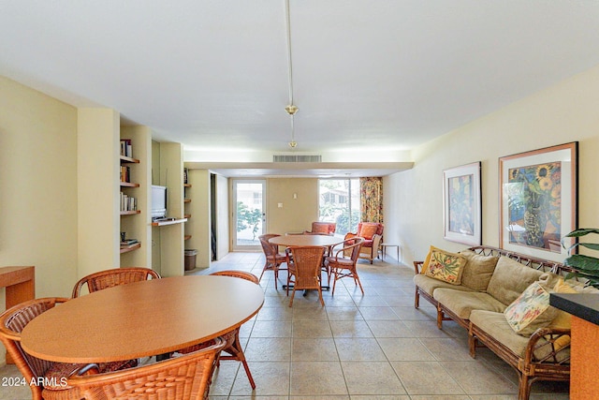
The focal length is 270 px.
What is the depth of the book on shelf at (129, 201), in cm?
356.6
